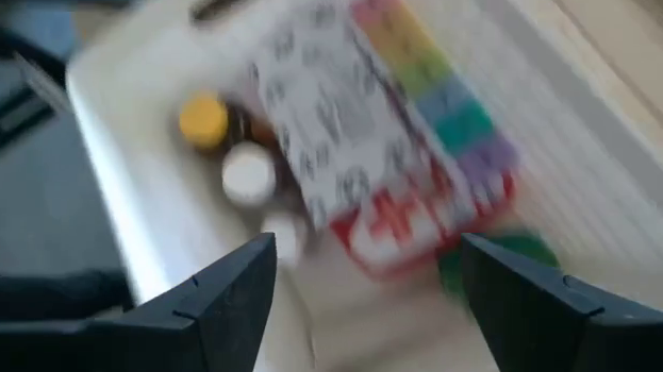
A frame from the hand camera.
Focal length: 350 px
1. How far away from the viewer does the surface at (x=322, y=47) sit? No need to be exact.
31 centimeters.
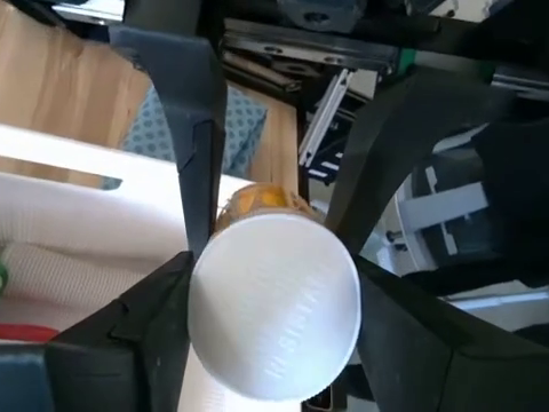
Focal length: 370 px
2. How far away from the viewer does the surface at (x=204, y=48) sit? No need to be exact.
10 centimeters.
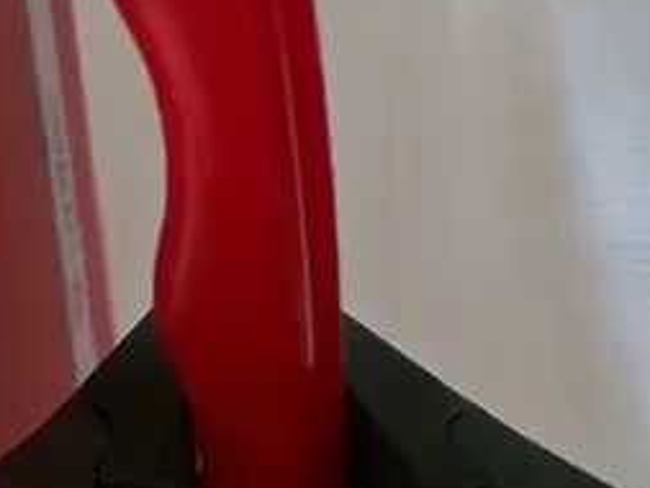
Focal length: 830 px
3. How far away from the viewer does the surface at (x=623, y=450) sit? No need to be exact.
37 centimeters.
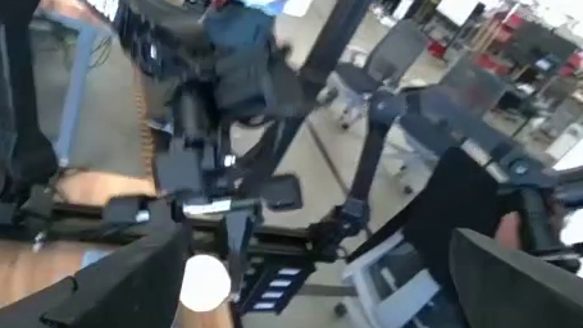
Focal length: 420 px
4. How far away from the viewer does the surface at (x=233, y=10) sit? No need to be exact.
38 centimeters.
